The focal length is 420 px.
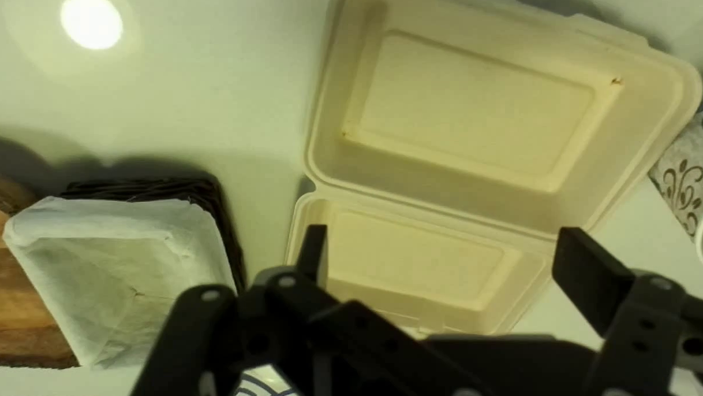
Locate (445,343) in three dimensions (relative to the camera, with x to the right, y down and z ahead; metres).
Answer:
(0.021, 0.033, 0.094)

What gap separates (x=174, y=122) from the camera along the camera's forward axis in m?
0.35

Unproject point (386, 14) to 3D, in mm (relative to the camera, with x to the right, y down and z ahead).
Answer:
(24, -123, 284)

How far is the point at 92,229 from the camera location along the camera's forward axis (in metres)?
0.32

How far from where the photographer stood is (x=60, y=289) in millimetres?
365

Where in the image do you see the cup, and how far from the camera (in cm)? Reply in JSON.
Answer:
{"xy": [683, 180], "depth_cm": 24.3}

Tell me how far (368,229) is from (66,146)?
27.3cm

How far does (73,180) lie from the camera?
0.39m

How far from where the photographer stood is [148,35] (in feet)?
1.02

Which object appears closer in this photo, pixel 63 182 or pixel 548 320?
pixel 63 182

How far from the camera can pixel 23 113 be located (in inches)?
14.03

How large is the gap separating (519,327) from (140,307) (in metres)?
0.41

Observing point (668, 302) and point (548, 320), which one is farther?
point (548, 320)

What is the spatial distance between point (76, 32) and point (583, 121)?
38.3cm

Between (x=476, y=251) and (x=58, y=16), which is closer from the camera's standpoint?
(x=58, y=16)

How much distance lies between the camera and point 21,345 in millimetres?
468

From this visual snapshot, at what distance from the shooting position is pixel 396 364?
0.08 metres

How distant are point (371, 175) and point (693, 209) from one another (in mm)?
213
